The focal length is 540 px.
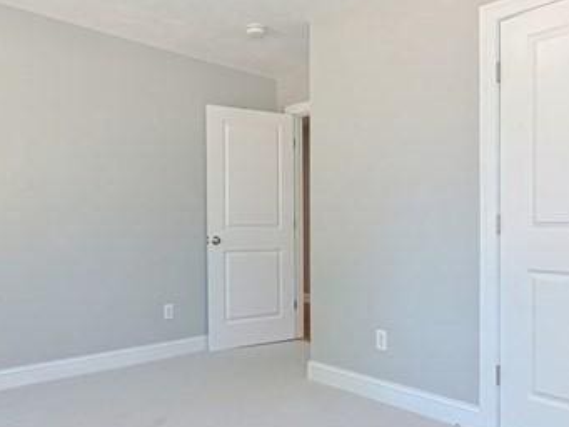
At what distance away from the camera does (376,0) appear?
319cm

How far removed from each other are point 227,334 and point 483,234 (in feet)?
8.20

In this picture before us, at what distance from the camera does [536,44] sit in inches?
94.7

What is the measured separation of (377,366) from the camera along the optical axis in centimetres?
313

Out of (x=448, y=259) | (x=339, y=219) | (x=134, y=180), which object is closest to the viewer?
(x=448, y=259)

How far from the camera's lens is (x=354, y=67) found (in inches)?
132

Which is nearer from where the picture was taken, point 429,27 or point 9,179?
point 429,27

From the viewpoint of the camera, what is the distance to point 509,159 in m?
2.48

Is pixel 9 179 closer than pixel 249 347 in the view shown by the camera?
Yes

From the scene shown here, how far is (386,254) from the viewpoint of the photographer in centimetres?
310

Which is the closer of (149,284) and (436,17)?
(436,17)

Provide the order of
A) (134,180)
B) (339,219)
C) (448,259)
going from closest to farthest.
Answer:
(448,259) → (339,219) → (134,180)

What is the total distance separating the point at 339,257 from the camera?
3.43m

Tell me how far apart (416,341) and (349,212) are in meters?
0.90

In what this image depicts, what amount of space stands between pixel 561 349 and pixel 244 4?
262 centimetres

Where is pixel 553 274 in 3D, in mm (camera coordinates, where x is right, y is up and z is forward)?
(1189, -270, 2330)

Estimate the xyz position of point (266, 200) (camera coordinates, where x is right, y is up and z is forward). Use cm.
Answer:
(-15, 10, 463)

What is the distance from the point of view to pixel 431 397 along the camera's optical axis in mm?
2799

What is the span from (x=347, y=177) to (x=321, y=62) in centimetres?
81

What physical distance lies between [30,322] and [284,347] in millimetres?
1925

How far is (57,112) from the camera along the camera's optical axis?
3.75 meters

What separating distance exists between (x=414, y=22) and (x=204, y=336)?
2.83 m

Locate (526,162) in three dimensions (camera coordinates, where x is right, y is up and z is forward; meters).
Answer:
(1.10, 0.23, 2.42)
